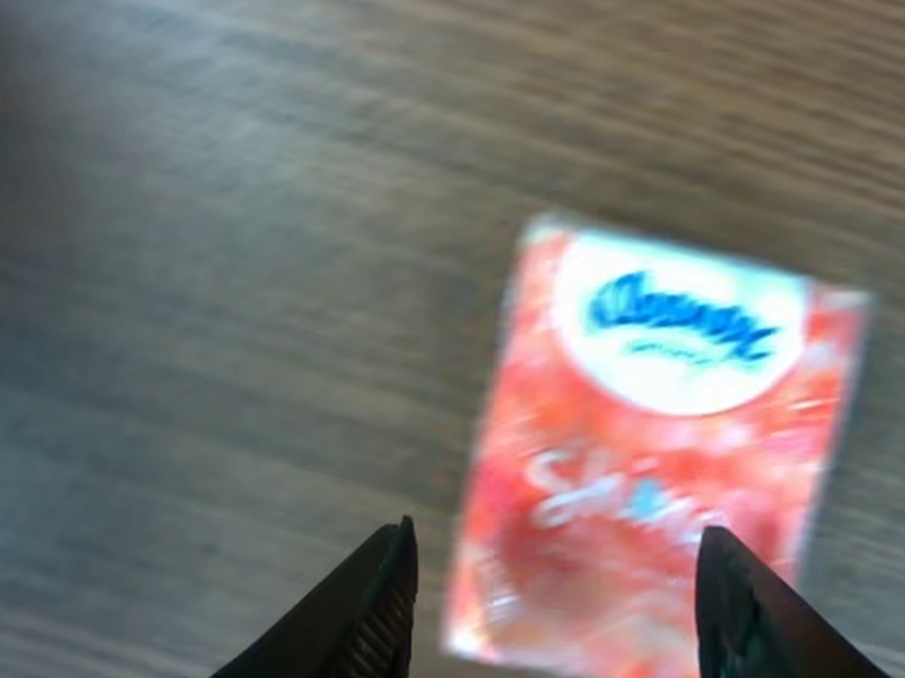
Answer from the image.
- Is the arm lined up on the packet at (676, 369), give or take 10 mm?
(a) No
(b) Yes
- (a)
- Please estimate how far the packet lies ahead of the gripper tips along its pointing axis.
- 23 mm.
